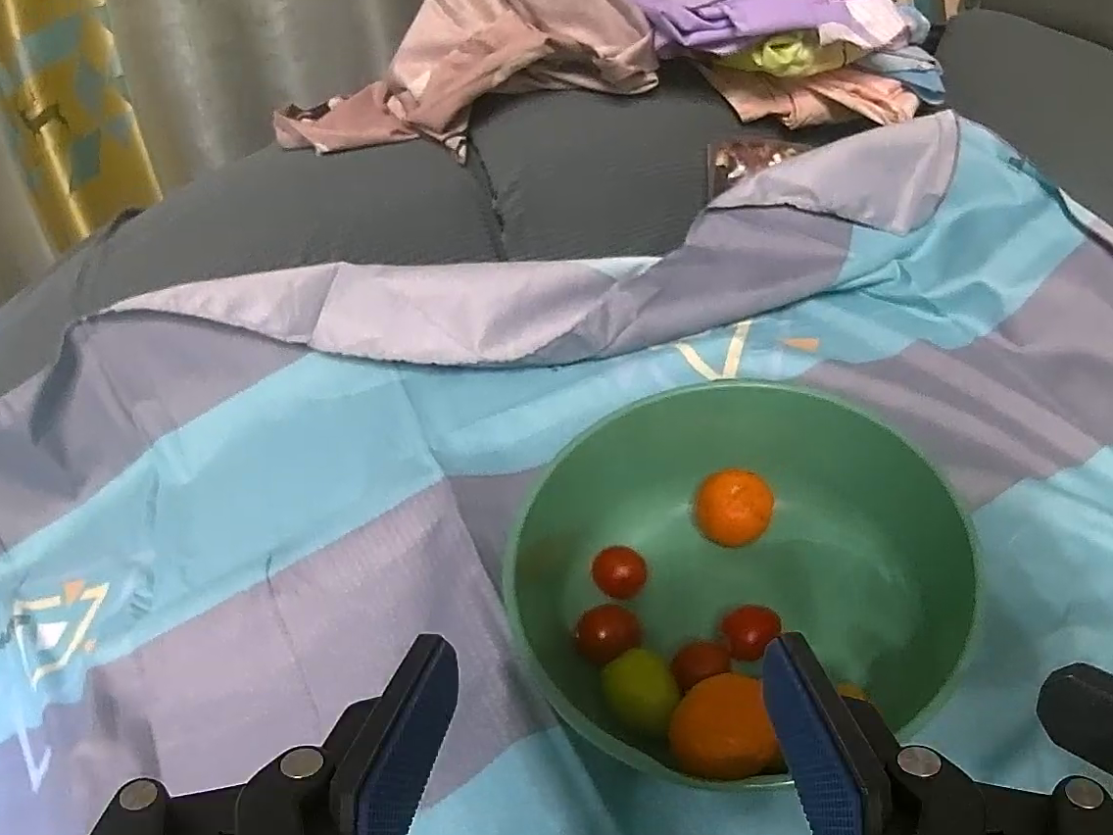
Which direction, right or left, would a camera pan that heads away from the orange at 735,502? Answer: left
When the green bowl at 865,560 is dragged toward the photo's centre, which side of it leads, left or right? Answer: left
